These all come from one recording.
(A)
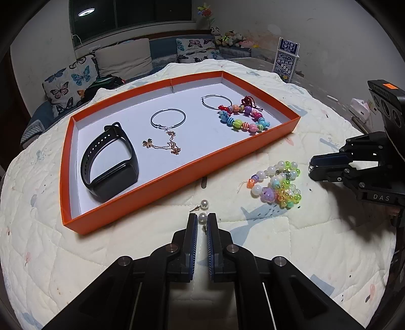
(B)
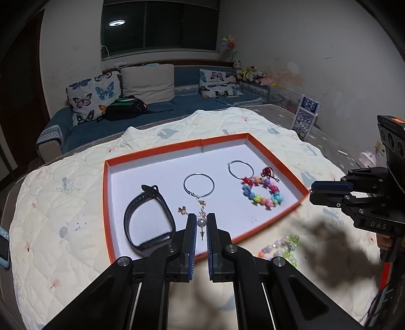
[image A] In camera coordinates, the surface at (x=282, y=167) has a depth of 0.16 m.
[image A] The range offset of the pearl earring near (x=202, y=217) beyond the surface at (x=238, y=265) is 0.06 m.
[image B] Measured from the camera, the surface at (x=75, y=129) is 1.05 m away.
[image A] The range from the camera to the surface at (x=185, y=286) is 0.09 m.
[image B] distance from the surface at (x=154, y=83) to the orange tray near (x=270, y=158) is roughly 1.64 m
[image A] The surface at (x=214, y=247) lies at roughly 0.08 m from the camera.
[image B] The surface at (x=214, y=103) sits 1.57 m from the camera.
